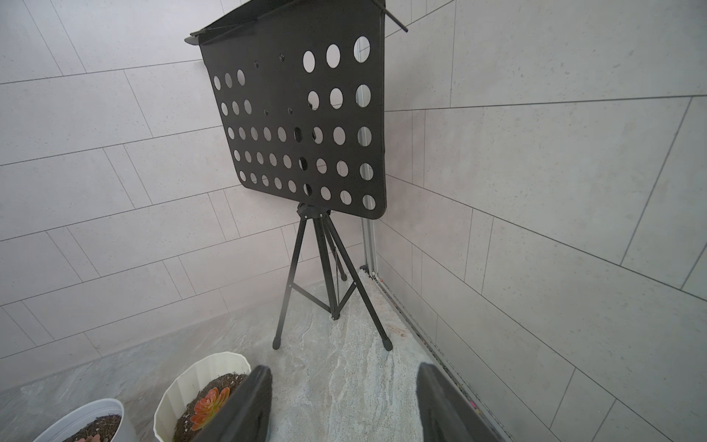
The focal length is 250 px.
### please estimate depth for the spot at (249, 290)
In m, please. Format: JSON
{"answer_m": 0.74}

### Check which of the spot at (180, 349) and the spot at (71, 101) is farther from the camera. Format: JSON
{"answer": "spot at (180, 349)"}

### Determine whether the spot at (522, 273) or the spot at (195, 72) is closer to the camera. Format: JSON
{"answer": "spot at (522, 273)"}

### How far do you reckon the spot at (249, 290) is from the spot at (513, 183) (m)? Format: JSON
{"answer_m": 0.69}

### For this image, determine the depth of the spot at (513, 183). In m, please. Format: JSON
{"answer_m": 0.32}

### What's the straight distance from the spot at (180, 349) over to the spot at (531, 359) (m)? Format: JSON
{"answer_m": 0.74}

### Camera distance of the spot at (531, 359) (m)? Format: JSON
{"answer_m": 0.35}

